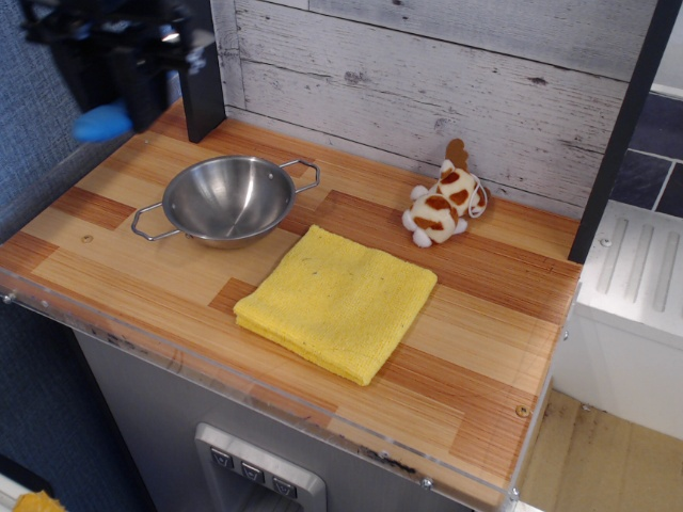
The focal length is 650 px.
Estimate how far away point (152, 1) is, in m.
0.316
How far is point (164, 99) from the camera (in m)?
0.359
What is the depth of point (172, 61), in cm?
32.0
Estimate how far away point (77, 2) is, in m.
0.307
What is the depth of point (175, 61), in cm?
32.0
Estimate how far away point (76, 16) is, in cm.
31.0
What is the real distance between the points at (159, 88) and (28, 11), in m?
0.074
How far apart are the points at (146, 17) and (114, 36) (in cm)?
3.4
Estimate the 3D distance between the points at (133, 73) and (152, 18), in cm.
3.1
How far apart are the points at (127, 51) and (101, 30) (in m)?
0.032
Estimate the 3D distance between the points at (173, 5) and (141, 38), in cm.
2.2
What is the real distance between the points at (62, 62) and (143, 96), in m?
0.046
